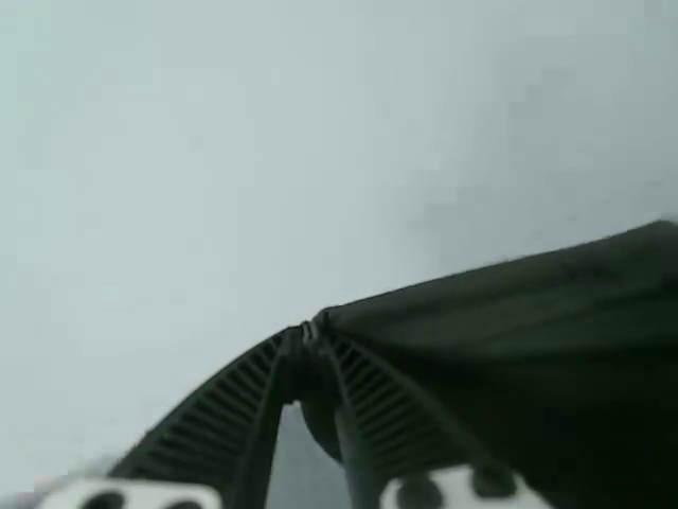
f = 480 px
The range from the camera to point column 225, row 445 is 8.8 centimetres.
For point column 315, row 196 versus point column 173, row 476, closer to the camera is point column 173, row 476.
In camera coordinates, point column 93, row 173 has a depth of 30.4 centimetres.
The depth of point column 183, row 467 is 8.3 centimetres.
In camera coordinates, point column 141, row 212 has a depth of 30.9 centimetres.
